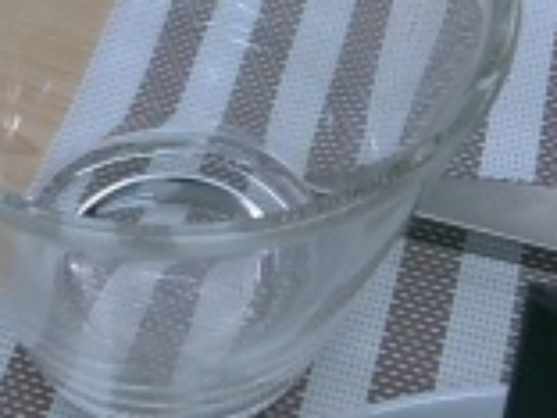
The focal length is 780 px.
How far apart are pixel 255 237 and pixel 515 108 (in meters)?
0.131

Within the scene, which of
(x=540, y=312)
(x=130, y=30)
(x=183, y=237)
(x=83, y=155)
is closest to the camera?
(x=183, y=237)

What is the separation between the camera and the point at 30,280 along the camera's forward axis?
0.083 metres

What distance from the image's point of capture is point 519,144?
188mm

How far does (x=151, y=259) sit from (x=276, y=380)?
0.061 m

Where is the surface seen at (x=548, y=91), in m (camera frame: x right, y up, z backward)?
(0.059, 0.026, -0.196)

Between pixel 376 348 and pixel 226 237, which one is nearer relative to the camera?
pixel 226 237

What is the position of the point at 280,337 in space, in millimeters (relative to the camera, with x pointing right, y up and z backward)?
(0, -18, -108)

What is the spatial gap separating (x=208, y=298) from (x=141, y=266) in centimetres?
1.2

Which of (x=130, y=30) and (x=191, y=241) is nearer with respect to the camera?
(x=191, y=241)

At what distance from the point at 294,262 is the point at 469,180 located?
97 mm

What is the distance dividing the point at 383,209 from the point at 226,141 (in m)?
0.098

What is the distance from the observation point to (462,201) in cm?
17.1

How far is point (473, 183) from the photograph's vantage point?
0.173 metres

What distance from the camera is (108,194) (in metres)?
0.169

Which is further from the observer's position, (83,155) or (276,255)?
(83,155)

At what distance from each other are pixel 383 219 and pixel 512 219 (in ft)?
0.287

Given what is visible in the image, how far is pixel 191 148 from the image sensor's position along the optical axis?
178 millimetres

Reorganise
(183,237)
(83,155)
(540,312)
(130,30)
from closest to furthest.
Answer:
(183,237) < (540,312) < (130,30) < (83,155)

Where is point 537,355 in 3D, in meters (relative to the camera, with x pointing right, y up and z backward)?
(0.028, -0.017, -0.096)

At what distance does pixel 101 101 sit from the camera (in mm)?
176

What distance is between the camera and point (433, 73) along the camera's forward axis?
108 mm

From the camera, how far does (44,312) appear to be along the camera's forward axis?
0.093 meters
